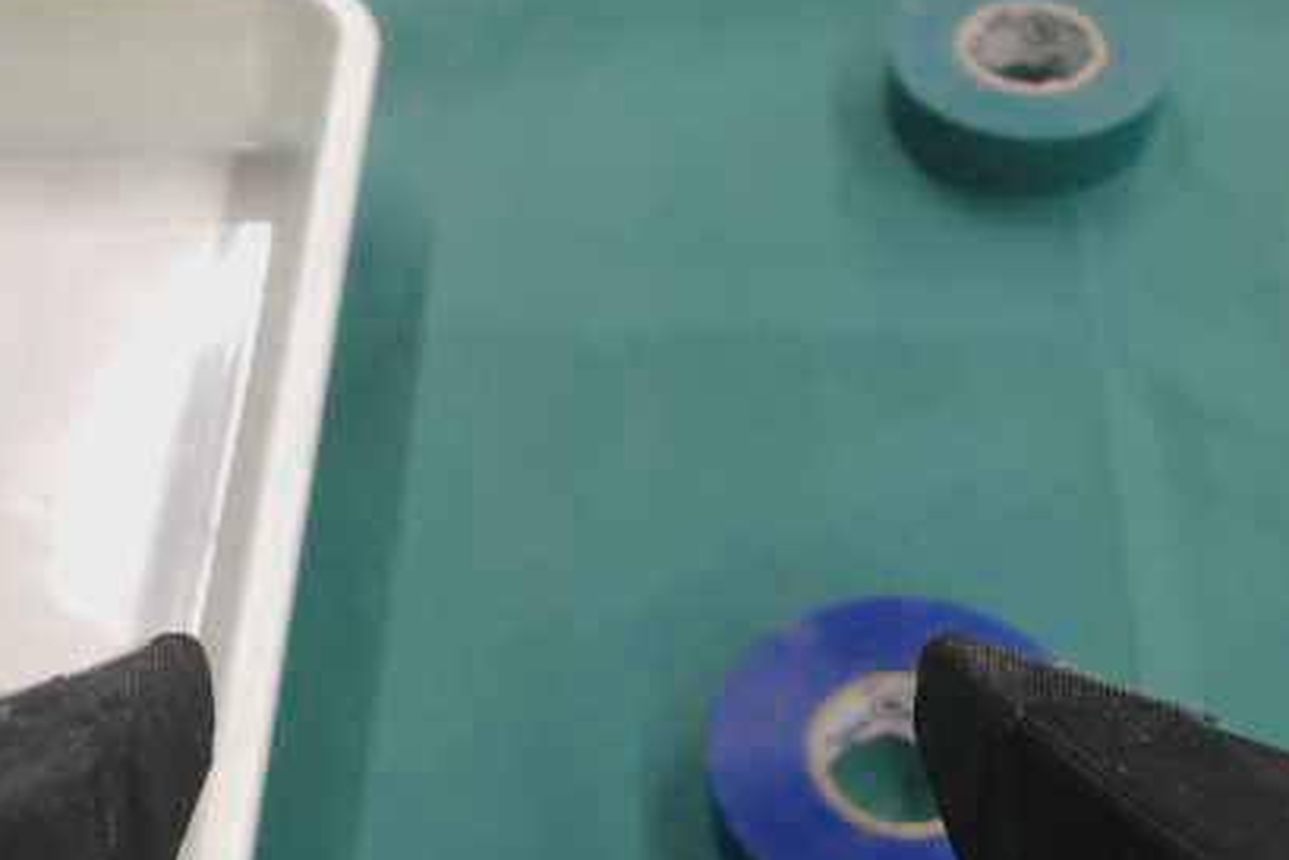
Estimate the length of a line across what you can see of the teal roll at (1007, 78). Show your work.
Real size ≈ 6.7 cm
Edges: (893, 78), (1164, 78)
Size in the image = 1164 - 893 = 271 px
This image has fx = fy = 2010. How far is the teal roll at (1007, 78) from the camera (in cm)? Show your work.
Depth = focal length * real size / size in the image = 2010 * 6.7 / 271 = 49.7 cm
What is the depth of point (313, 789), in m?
0.408
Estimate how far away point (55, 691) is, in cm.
14.4
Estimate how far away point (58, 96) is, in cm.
51.9
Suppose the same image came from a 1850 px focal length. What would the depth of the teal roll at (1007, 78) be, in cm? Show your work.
Depth = focal length * real size / size in the image = 1850 * 6.7 / 271 = 45.7 cm
